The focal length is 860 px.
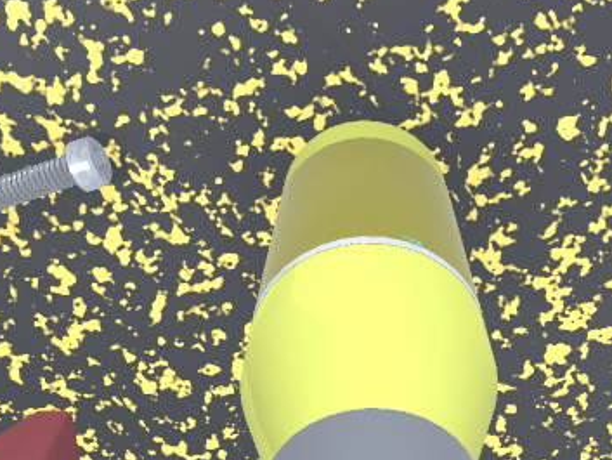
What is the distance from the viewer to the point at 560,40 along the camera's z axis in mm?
205

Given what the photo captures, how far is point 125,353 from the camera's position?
0.801ft

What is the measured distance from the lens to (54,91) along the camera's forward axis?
217 millimetres

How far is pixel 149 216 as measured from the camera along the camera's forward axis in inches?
8.98

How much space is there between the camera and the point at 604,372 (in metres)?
0.238

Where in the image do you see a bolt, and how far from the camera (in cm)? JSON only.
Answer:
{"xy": [16, 188], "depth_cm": 21.7}

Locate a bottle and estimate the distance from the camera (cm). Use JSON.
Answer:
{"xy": [368, 393], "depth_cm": 11.4}

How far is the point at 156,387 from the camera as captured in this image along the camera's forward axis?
0.813ft

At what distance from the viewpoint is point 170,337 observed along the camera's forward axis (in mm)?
241

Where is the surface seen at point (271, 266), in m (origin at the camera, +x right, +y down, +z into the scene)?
(-0.006, 0.007, 0.159)

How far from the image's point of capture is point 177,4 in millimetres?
208

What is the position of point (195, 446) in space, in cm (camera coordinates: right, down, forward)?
(-3.3, 6.4, 25.5)

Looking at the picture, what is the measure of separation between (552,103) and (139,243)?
0.112 meters
